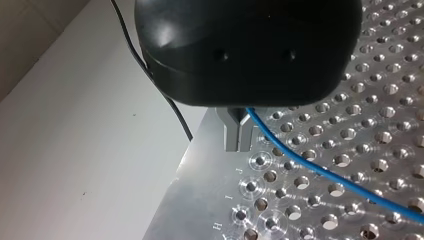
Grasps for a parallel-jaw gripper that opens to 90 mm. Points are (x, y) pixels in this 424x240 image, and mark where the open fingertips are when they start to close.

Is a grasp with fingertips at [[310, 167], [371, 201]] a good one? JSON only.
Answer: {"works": false, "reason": "too_narrow"}

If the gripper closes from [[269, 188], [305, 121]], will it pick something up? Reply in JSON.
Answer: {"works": true}

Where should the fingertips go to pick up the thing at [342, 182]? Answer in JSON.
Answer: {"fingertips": [[331, 206], [345, 161]]}

